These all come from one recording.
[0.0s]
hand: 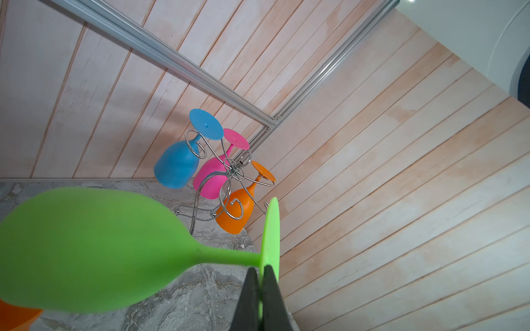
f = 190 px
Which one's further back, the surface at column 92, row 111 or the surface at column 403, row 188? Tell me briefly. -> The surface at column 403, row 188 sits farther back.
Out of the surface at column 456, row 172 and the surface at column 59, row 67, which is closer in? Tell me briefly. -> the surface at column 59, row 67
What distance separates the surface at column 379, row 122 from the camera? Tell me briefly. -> I'd say 67.2 centimeters.
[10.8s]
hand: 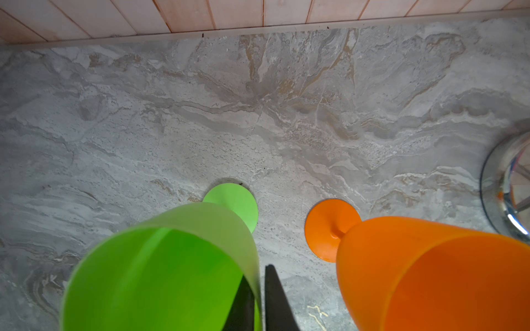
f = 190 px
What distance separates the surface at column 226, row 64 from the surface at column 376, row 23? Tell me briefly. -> Straight line: 21.3 centimeters.
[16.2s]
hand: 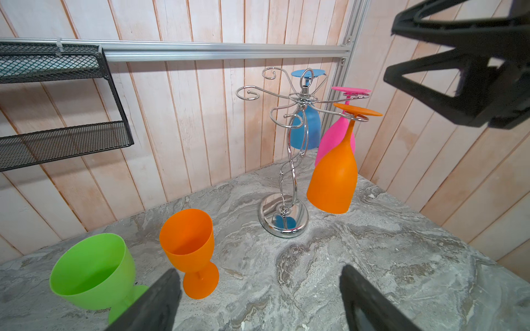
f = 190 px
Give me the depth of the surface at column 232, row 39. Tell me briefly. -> 48.3 centimeters from the camera.
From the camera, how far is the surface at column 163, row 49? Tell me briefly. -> Around 37.4 centimeters.
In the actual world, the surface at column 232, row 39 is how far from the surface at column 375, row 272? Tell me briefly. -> roughly 65.1 centimeters
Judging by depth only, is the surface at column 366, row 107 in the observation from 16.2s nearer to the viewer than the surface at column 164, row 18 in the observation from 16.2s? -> Nope.
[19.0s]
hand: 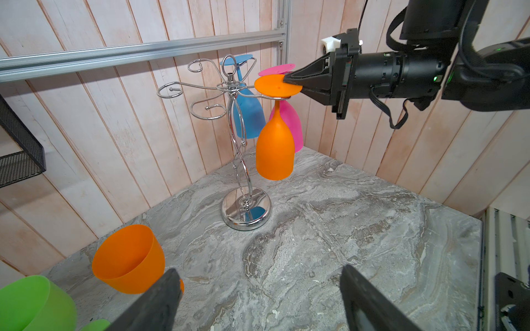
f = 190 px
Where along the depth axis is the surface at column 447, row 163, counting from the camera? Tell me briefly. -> 54.8 centimeters from the camera.
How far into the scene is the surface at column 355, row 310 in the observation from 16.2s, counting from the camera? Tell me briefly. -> I'd say 7.9 centimeters.
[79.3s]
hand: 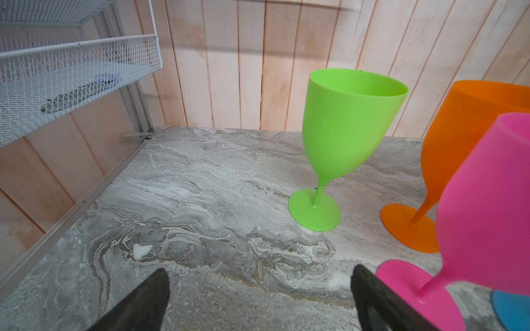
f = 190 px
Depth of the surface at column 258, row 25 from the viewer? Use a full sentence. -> The camera is 36.6 centimeters from the surface at column 258, row 25.
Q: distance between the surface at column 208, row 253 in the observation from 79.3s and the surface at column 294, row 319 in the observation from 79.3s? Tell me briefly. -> About 10.9 centimeters apart.
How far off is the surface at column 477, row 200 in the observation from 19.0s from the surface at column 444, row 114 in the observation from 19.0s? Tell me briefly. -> Roughly 25.7 centimeters in a straight line.
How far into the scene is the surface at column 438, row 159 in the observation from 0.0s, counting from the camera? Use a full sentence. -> The surface at column 438, row 159 in the observation from 0.0s sits about 59.6 centimeters away.
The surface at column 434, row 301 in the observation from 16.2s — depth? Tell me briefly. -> About 40.3 centimeters from the camera.
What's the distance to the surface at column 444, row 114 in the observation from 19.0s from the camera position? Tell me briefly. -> I'd estimate 51.0 centimeters.
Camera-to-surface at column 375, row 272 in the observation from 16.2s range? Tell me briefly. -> It's 44.2 centimeters away.
